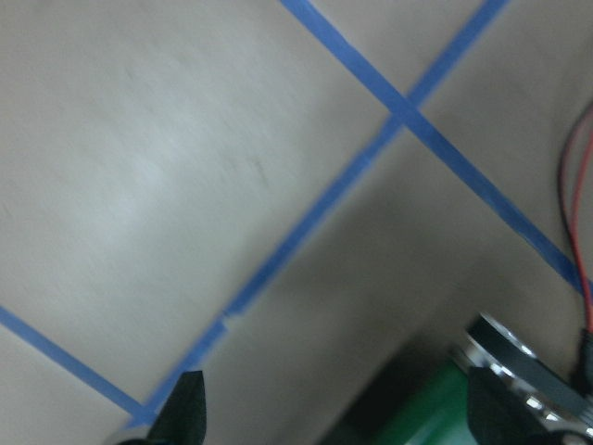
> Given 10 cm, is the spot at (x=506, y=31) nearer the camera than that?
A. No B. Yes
A
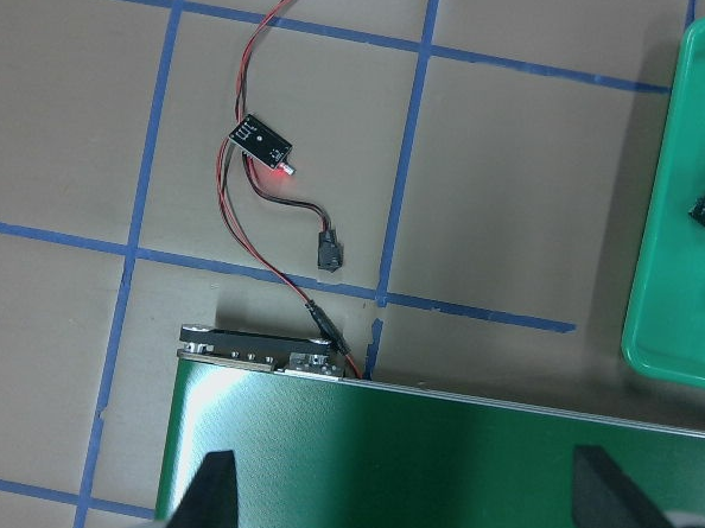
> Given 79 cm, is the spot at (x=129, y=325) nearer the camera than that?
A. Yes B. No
A
